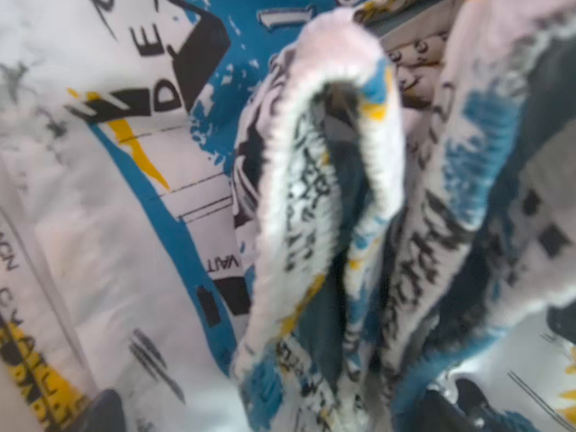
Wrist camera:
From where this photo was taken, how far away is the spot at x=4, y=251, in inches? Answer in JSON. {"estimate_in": 3.6}
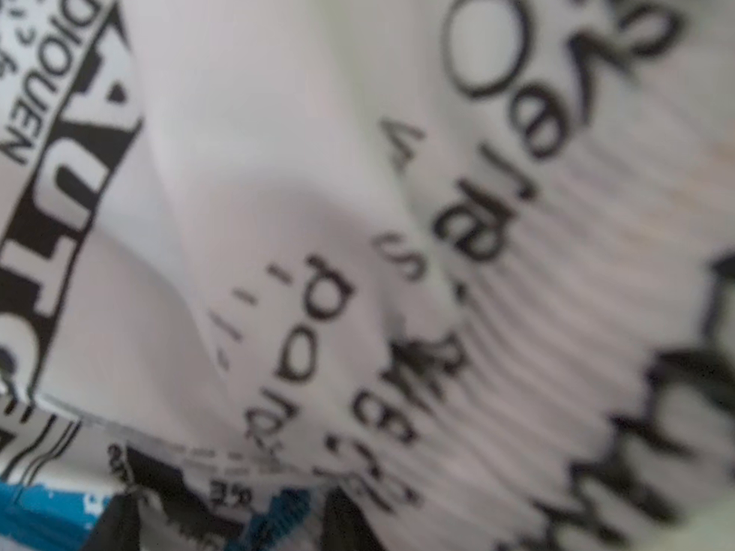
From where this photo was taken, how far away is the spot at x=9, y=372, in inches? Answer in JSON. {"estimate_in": 3.1}
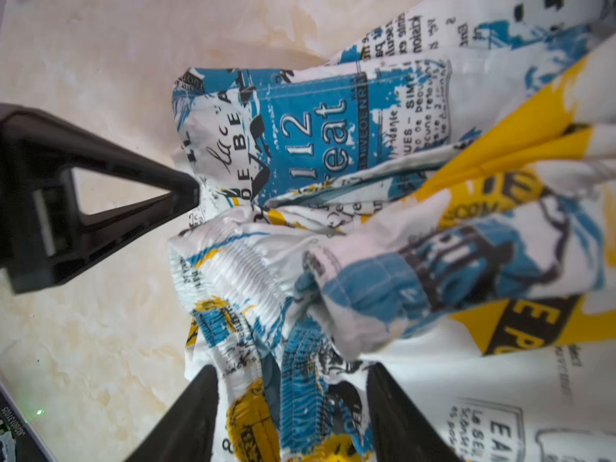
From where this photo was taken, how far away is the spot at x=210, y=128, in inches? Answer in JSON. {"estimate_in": 6.2}
